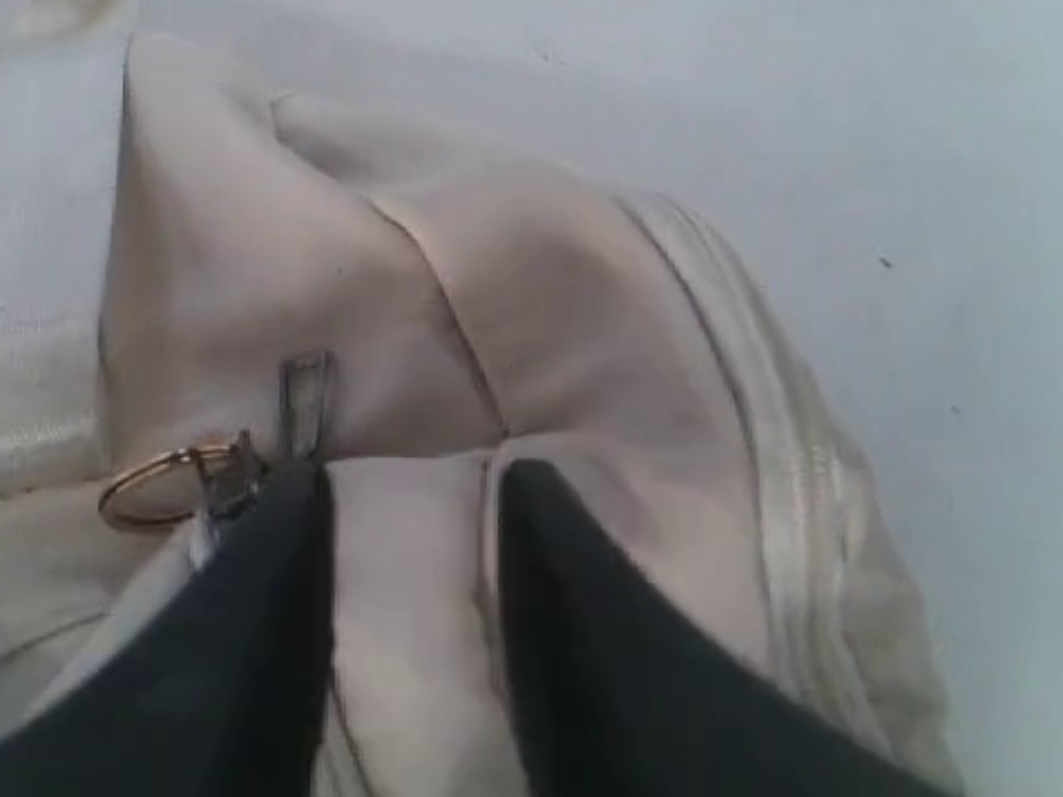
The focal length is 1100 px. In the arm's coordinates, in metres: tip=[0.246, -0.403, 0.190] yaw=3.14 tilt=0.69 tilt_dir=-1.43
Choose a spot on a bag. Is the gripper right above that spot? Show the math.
Bag: pixel (16, 246)
Where the gripper would land: (483, 586)
Gap right in the image ≈ -0.097 m
Gap up in the image ≈ 0.069 m
Image right, in the arm's axes = (cos(yaw), sin(yaw)) = (cos(3.14), sin(3.14)) = (-1.000, 0.002)
Image up, in the arm's axes = (-sin(yaw), cos(yaw)) = (-0.002, -1.000)
Move = gap right × image right + gap up × image up = -0.097 × (-1.000, 0.002) + 0.069 × (-0.002, -1.000) = (0.097, -0.069) m
Target = tip + move = (0.246, -0.403) + (0.097, -0.069) = (0.343, -0.472) m
Distance to move = √(0.097² + (-0.069)²) = 0.119 m
Lined up (within 0.02 m)? 0.119 ≥ 0.02, so no
